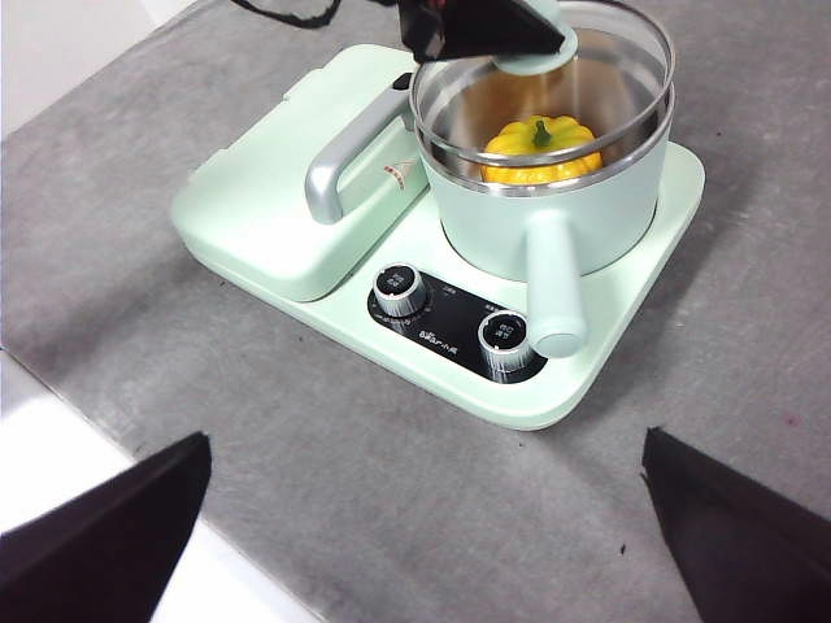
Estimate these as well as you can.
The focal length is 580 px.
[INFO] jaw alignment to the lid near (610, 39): 12 cm right / 10 cm up.
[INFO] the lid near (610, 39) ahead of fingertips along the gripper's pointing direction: 31 cm.
